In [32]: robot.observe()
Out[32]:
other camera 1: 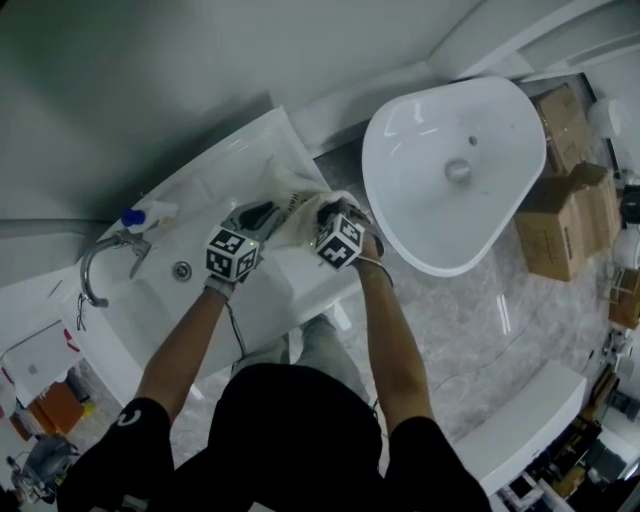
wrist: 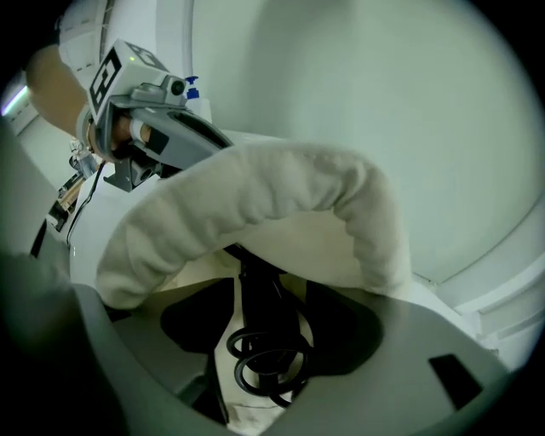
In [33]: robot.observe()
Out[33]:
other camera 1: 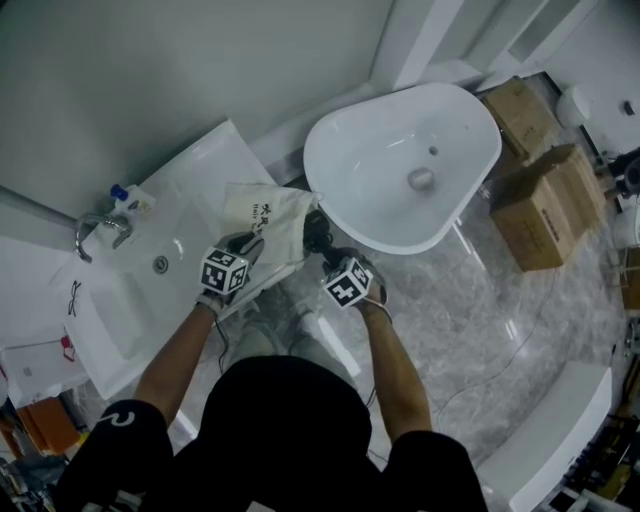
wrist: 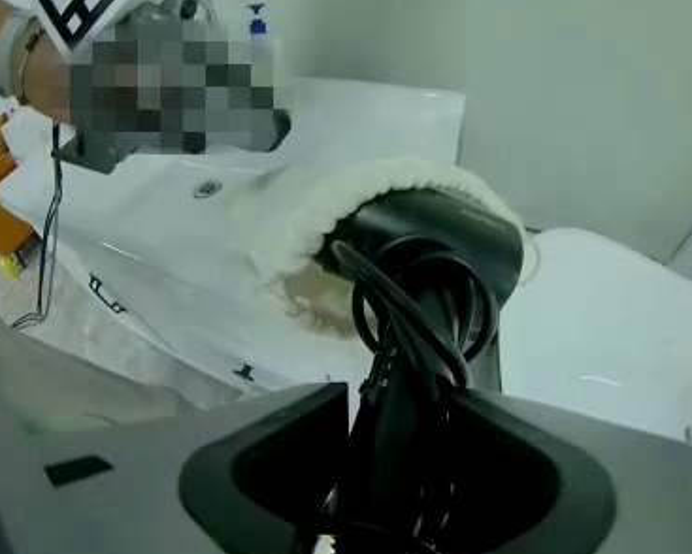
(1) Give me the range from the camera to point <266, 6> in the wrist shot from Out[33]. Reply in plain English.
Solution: About 556 mm.
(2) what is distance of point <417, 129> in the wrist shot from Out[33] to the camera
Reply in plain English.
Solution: 489 mm from the camera.
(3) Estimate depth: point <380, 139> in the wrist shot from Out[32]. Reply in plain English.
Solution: About 258 mm.
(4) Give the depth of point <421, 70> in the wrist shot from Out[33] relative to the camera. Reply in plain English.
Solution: 550 mm or so.
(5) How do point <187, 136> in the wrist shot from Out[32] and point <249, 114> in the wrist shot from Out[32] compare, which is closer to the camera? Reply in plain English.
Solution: Point <187, 136> in the wrist shot from Out[32] is nearer.
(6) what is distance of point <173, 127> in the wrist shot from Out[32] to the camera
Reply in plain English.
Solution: 74 mm, roughly.
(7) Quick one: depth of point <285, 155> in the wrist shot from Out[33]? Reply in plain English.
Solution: Close to 580 mm.
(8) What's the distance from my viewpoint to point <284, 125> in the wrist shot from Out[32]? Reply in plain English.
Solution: Point <284, 125> in the wrist shot from Out[32] sits about 369 mm away.
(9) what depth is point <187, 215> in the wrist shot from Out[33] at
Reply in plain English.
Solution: It's about 578 mm away.
